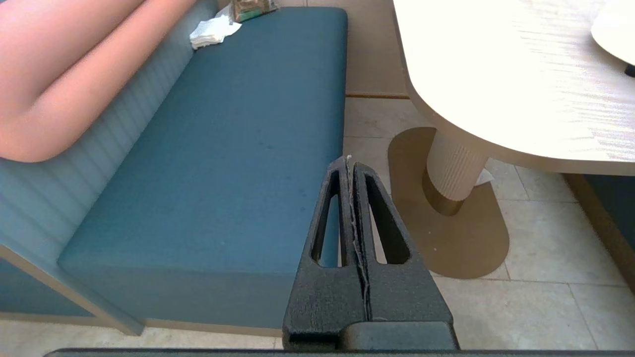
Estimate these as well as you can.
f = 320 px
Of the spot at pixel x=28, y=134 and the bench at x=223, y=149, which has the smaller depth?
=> Going with the spot at pixel x=28, y=134.
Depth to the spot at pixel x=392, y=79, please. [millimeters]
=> Depth: 1658 millimeters.
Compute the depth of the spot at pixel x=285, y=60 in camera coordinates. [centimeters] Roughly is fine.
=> I'd estimate 104 centimeters.
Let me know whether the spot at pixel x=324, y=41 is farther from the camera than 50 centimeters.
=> Yep.
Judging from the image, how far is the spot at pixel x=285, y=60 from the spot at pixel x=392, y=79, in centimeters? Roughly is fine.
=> approx 80 centimeters
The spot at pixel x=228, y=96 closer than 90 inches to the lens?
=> Yep.
